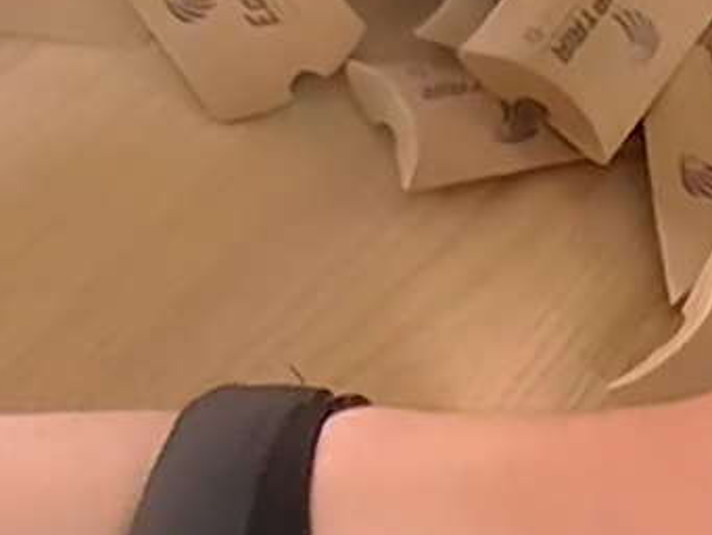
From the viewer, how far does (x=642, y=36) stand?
0.372 metres

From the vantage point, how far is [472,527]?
0.615 ft

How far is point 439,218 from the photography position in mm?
372

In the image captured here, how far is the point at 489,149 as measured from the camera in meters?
0.370

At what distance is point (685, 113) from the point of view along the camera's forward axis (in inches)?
14.53

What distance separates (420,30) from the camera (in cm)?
38.7

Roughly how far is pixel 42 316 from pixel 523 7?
175mm

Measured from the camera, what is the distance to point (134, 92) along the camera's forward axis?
38.9cm

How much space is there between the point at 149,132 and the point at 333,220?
0.215 ft

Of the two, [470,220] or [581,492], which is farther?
[470,220]

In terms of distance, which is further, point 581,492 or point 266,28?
point 266,28

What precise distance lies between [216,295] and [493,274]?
0.084 meters

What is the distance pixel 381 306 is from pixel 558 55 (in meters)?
0.094

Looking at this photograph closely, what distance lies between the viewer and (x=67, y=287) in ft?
1.192

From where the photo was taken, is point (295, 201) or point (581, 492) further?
point (295, 201)

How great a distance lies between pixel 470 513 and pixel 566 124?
20.3 cm

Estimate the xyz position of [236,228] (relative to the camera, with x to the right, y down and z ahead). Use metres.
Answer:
(-0.037, -0.012, 0.374)

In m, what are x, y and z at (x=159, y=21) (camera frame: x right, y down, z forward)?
(-0.064, -0.080, 0.391)

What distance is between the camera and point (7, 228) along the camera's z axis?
1.210 feet

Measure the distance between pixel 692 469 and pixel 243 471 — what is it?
2.82 inches

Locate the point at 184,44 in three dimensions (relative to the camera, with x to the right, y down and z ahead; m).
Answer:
(-0.056, -0.073, 0.390)
